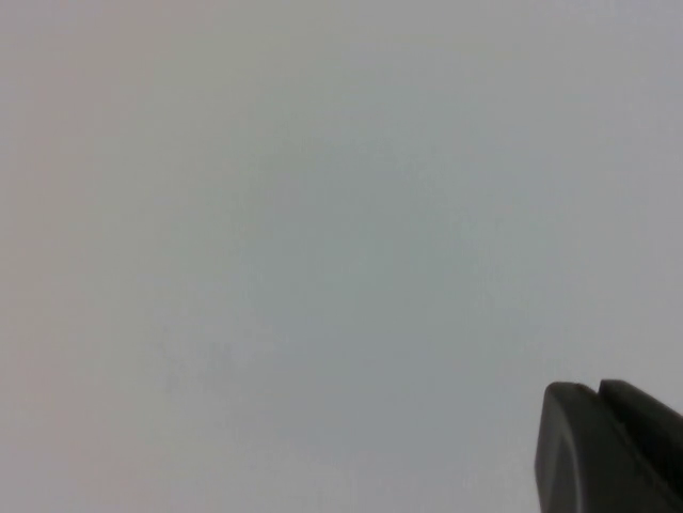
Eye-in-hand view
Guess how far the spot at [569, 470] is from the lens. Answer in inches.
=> 3.7in
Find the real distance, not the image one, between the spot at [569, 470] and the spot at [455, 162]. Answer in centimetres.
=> 28.2cm
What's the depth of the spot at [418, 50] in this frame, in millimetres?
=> 359mm
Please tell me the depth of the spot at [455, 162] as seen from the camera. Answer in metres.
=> 0.360m
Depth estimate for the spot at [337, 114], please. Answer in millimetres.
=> 365mm
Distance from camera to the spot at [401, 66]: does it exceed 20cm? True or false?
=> true
